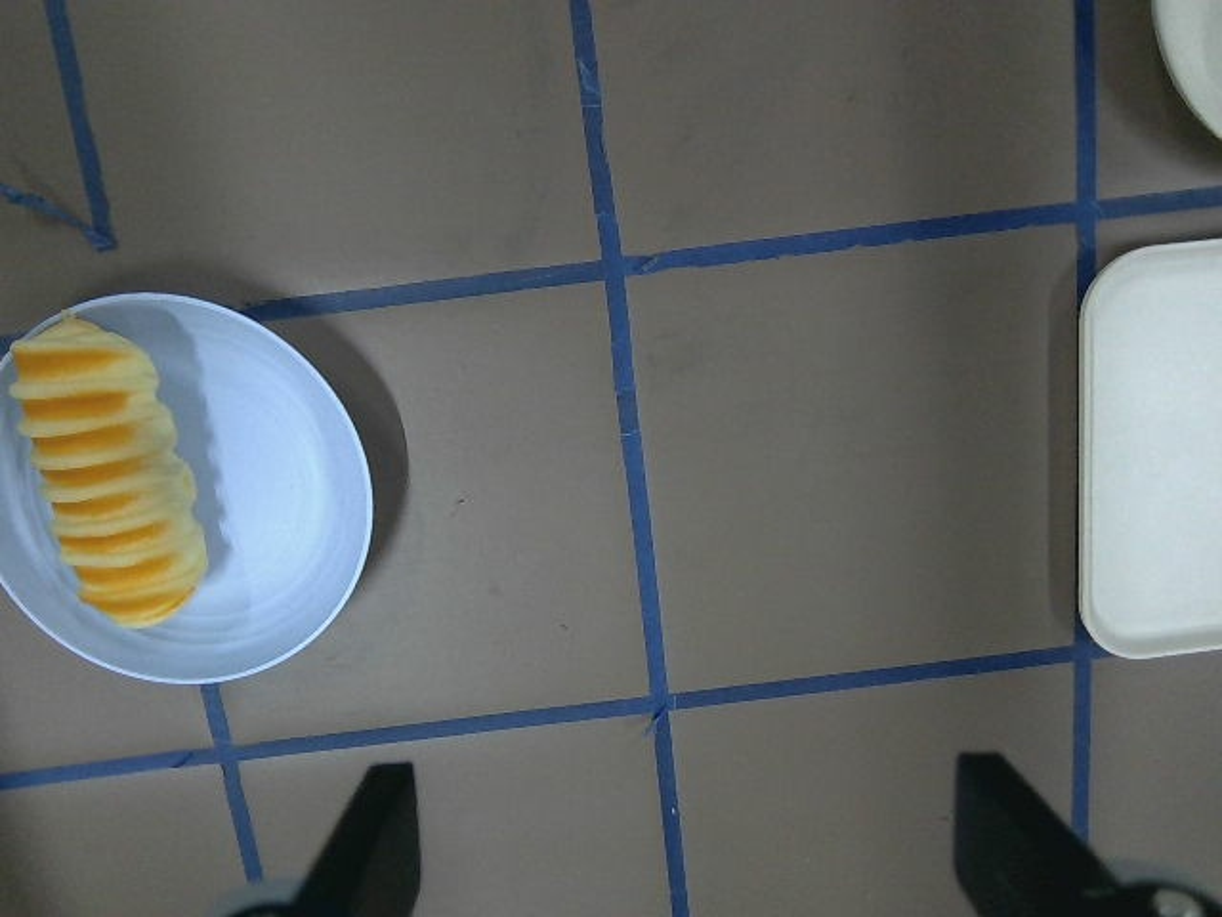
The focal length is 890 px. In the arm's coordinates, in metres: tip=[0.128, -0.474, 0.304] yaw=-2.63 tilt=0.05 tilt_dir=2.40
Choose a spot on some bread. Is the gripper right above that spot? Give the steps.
Bread: pixel (96, 421)
Going straight down, the gripper lands at: (628, 473)
Offset right in the picture ≈ -0.245 m
Offset up in the picture ≈ 0.041 m
Picture right, in the arm's axes = (cos(yaw), sin(yaw)) = (cos(-2.63), sin(-2.63)) = (-0.872, -0.490)
Picture up, in the arm's axes = (-sin(yaw), cos(yaw)) = (0.490, -0.872)
Move = offset right · picture right + offset up · picture up = -0.245 · (-0.872, -0.490) + 0.041 · (0.490, -0.872) = (0.234, 0.084) m
Goal = tip + move = (0.128, -0.474) + (0.234, 0.084) = (0.362, -0.390) m
Distance to move = √(0.234² + 0.084²) = 0.249 m
Lined up (within 0.02 m)? 0.249 ≥ 0.02, so no
